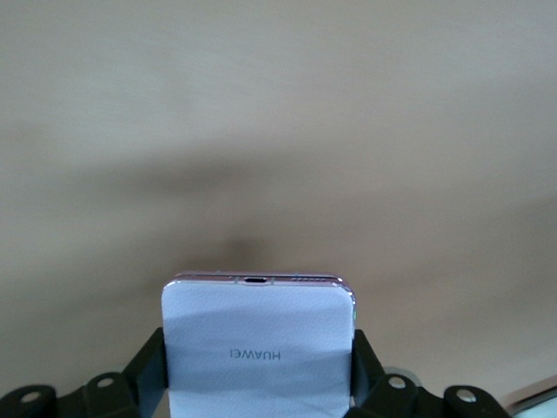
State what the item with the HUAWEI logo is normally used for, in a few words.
making calls and using apps
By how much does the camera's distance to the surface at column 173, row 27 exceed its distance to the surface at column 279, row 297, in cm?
9 centimetres
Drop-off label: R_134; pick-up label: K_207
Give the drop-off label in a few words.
R_134
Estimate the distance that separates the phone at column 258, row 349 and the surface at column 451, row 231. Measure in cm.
24 centimetres
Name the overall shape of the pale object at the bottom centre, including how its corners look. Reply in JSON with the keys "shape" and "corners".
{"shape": "rectangle", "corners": "rounded"}
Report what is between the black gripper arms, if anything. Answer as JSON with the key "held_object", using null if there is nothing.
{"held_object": "smartphone"}
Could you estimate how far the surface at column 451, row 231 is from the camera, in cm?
30 centimetres
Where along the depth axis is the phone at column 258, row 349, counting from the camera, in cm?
13 centimetres
